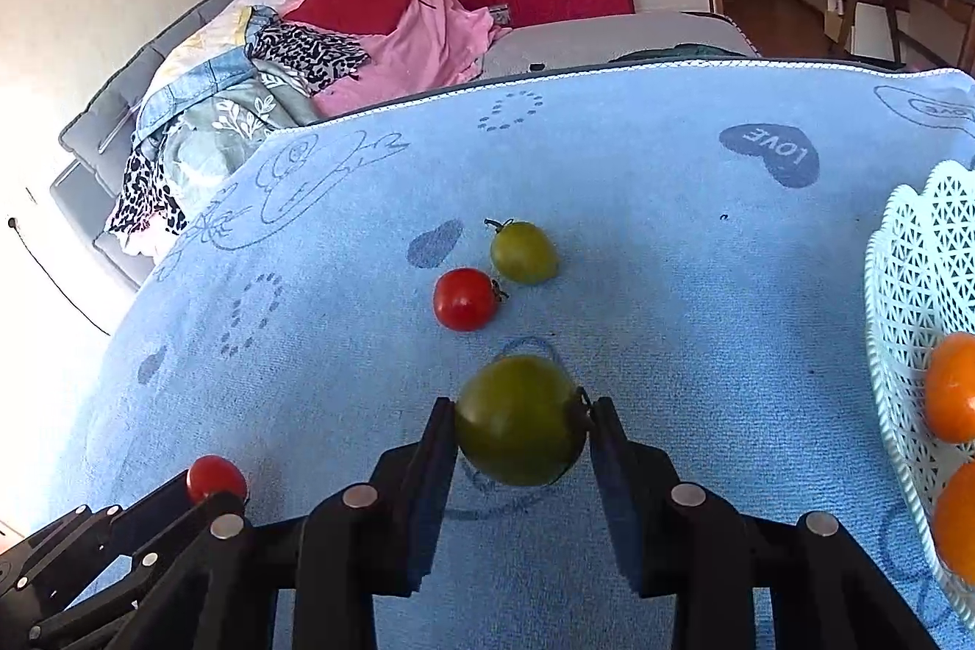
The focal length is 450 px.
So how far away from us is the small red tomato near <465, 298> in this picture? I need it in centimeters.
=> Roughly 19.4 cm from the viewpoint.
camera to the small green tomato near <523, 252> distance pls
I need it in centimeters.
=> Around 20.2 cm.
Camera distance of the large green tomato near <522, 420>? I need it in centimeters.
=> That's 10.5 cm.
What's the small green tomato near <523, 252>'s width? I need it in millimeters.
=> Looks like 31 mm.
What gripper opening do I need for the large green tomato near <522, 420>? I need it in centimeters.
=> Somewhere near 3.0 cm.
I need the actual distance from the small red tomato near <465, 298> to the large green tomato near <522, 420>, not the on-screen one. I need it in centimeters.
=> 9.6 cm or so.
